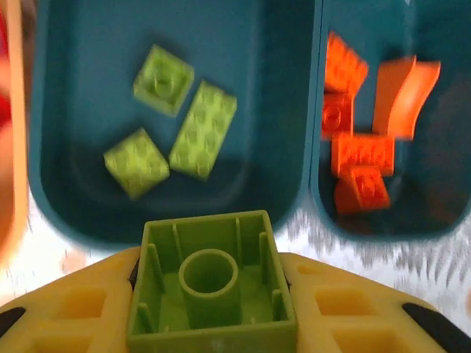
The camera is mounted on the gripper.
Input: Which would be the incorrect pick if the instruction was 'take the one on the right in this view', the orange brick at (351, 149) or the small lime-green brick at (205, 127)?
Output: The small lime-green brick.
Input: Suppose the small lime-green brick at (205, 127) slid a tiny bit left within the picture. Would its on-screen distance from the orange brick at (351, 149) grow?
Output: Yes.
